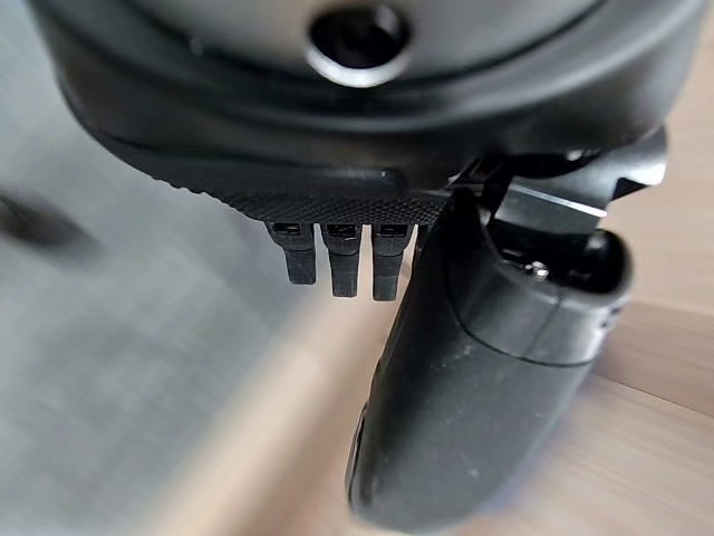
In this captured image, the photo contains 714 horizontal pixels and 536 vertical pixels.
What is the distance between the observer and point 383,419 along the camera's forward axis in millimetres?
99

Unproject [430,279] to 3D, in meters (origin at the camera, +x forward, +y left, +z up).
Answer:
(0.077, -0.013, 0.000)

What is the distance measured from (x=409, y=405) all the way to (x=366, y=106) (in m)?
0.070

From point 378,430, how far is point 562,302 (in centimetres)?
6.5

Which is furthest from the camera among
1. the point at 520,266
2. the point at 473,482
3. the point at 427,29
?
the point at 473,482

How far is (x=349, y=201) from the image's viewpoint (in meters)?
0.092

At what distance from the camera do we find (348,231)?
148mm

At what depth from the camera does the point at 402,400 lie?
0.090 metres

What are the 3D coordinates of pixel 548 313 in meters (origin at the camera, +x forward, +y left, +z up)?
(0.064, -0.033, -0.006)

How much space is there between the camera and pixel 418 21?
0.146ft

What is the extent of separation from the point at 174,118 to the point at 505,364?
0.076m

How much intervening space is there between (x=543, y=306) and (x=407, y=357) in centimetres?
3.6

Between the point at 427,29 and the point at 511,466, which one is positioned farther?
the point at 511,466

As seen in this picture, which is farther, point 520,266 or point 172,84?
point 520,266

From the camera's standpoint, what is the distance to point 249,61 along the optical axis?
0.048 metres

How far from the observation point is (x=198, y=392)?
644 mm

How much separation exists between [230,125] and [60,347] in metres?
0.682

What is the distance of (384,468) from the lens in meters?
0.103

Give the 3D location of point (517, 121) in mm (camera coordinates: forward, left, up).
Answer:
(52, -22, 24)

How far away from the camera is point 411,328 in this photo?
0.084 m

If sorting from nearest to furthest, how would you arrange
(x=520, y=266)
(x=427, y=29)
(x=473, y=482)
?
(x=427, y=29)
(x=520, y=266)
(x=473, y=482)

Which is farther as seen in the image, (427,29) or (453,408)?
(453,408)
